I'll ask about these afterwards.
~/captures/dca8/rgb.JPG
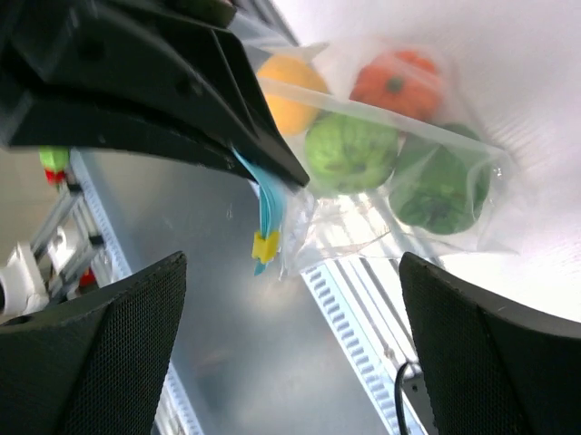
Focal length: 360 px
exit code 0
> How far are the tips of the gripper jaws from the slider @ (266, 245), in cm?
About 2.8 centimeters
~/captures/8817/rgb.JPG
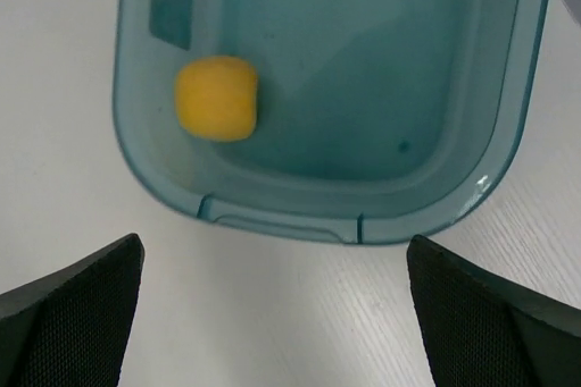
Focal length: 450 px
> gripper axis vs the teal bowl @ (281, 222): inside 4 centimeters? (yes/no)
No
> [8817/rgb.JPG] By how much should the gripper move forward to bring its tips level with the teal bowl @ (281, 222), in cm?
About 8.7 centimeters
